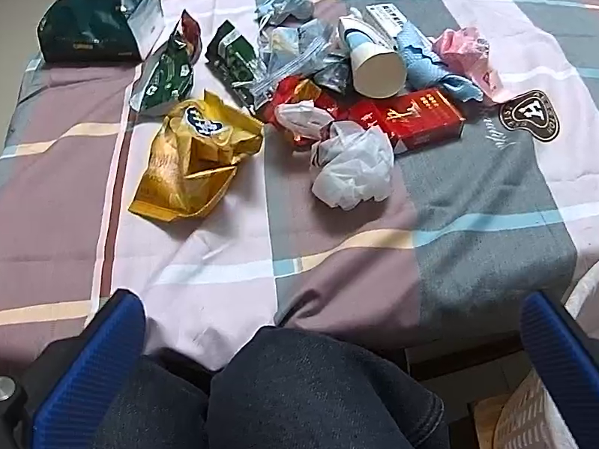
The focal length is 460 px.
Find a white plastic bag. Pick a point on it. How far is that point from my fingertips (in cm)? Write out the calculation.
Where the fingertips would meet: pixel (329, 284), depth ~ 13.1 cm
White plastic bag: pixel (355, 160), depth ~ 36.5 cm
Forward = object depth - fingertip depth = 36.5 - 13.1 = 23.4 cm
Right of the fingertips ~ 2.0 cm
Down from the fingertips ~ -3.8 cm
Distance = sqrt(forward**2 + right**2 + down**2) = sqrt(23.4**2 + 2.0**2 + (-3.8)**2) = 23.8 cm
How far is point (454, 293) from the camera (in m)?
0.35
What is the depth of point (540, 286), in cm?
36.5
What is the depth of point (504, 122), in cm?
47.9
